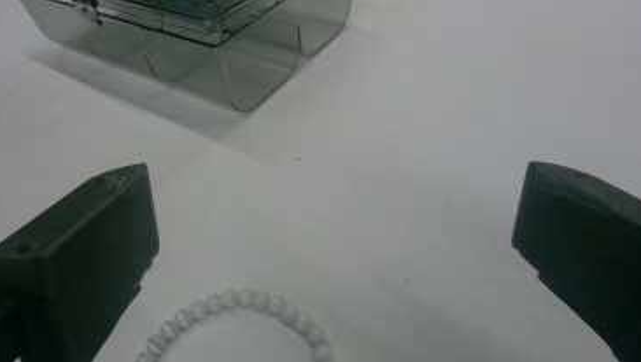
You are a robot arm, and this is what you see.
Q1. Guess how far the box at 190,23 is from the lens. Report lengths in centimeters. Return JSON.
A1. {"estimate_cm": 17.6}

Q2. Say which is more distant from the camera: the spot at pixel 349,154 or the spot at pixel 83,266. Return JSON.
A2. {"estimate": "spot at pixel 349,154"}

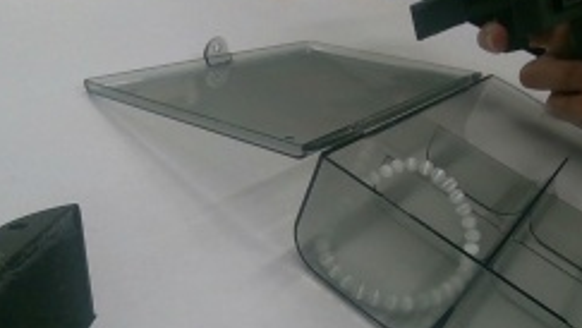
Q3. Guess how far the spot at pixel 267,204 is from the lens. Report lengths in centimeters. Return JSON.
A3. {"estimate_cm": 21.5}

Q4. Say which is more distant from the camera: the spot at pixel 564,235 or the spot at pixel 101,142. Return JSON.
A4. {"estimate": "spot at pixel 564,235"}

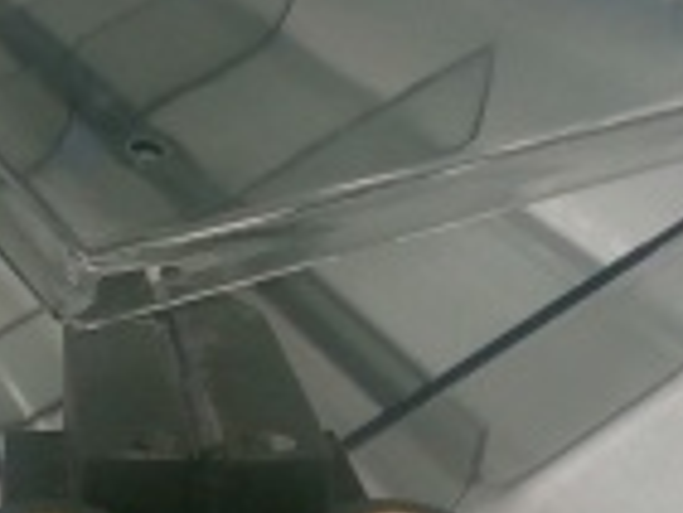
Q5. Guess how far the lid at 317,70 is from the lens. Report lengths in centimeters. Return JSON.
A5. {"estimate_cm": 23.9}

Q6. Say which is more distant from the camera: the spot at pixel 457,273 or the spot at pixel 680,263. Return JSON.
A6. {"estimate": "spot at pixel 457,273"}

